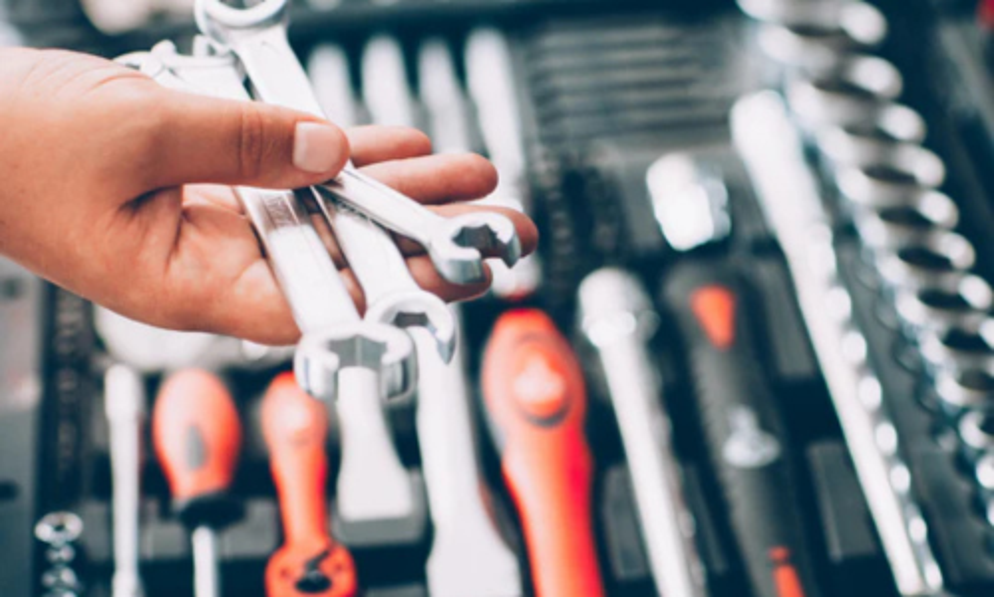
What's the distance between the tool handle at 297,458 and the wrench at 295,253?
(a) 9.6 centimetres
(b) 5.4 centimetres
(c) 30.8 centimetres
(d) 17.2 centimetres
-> d
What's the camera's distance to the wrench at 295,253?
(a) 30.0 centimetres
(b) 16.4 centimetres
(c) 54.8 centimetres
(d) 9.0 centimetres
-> c
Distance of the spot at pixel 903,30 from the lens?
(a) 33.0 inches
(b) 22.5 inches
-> a
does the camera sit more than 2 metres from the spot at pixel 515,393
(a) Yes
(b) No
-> b
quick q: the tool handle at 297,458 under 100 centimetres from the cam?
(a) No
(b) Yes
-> b
